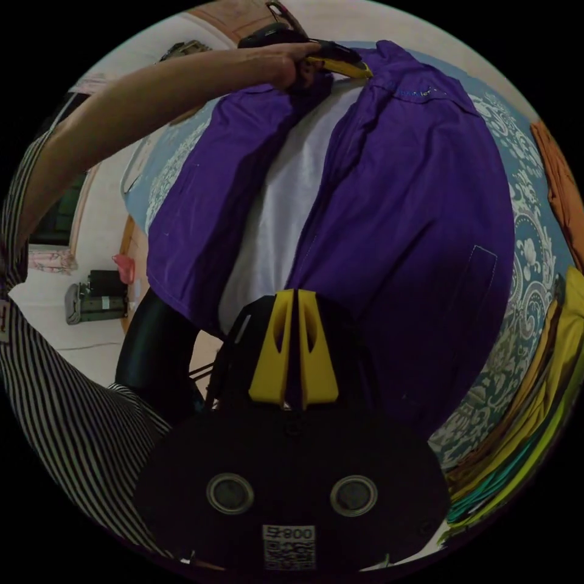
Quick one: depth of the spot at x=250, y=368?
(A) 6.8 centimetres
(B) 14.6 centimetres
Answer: (A) 6.8 centimetres
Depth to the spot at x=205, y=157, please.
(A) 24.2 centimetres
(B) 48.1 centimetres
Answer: (A) 24.2 centimetres
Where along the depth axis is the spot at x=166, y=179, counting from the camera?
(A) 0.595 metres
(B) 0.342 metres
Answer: (B) 0.342 metres
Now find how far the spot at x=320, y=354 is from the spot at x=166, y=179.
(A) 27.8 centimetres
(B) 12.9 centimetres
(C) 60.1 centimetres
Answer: (C) 60.1 centimetres
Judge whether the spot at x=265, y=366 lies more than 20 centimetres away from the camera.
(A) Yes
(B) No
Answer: (B) No
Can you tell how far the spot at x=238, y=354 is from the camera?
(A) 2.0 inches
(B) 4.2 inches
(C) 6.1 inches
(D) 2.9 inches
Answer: (D) 2.9 inches
